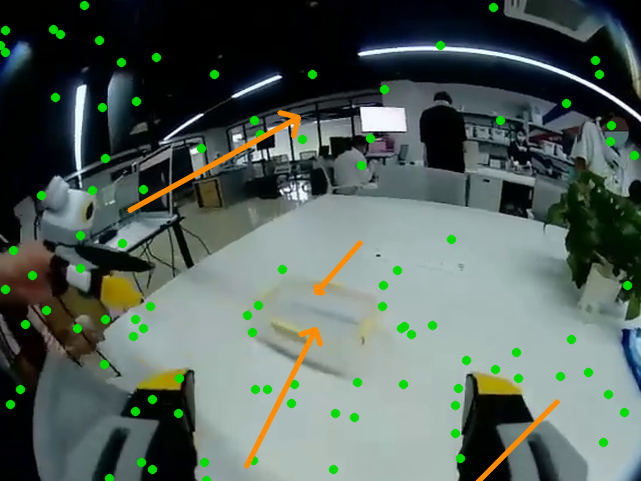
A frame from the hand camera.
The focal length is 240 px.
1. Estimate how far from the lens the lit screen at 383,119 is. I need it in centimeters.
Close to 261.4 cm.
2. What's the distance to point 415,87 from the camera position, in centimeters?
It's about 367.5 cm away.
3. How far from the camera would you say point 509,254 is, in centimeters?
Around 51.7 cm.
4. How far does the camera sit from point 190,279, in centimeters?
I'd estimate 58.9 cm.
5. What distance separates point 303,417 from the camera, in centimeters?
It's about 23.0 cm away.
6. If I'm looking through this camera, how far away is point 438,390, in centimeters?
Its depth is about 23.5 cm.
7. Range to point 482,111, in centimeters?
It's about 320.0 cm away.
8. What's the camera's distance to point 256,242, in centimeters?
It's 77.4 cm away.
